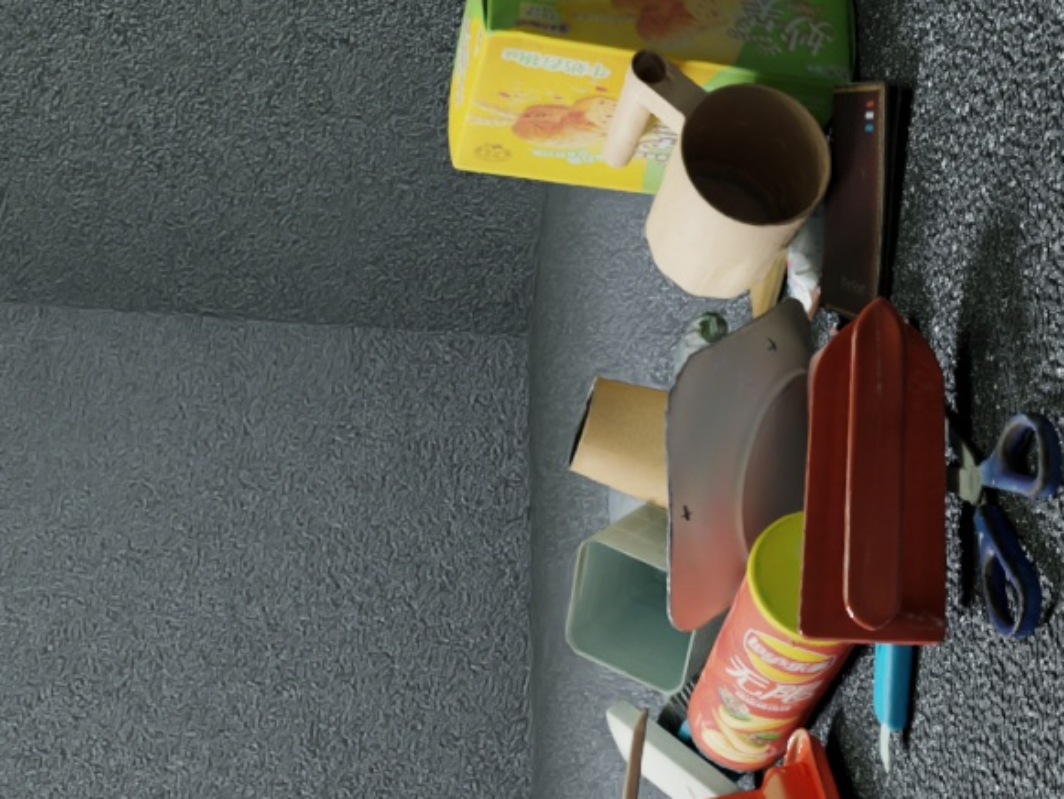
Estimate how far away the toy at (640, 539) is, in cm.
121.3
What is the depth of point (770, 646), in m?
0.885
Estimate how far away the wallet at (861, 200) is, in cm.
88.6
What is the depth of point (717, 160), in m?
0.892
